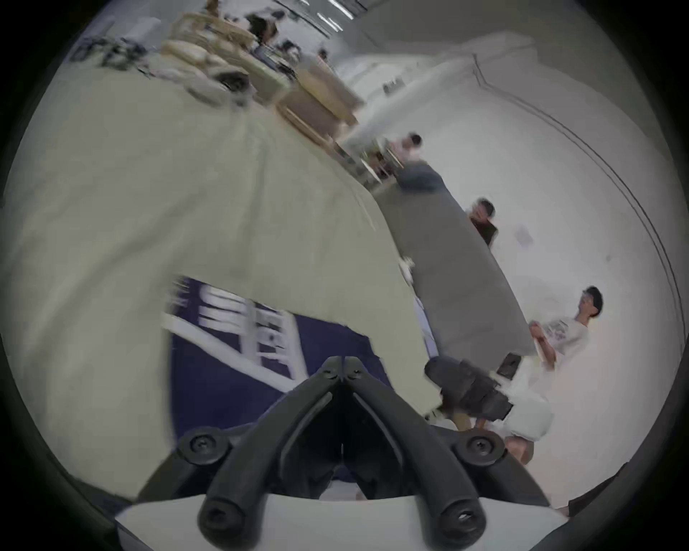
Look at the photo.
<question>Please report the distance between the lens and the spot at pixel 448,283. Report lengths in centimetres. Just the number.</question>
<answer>78.6</answer>
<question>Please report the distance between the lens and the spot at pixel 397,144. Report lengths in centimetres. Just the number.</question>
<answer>270.1</answer>
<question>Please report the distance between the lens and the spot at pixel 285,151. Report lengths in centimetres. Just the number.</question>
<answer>57.6</answer>
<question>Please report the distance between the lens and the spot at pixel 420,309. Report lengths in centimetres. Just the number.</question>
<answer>79.0</answer>
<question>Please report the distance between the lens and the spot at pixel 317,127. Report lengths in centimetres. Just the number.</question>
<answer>110.9</answer>
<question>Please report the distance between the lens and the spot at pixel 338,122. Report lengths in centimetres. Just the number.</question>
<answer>105.7</answer>
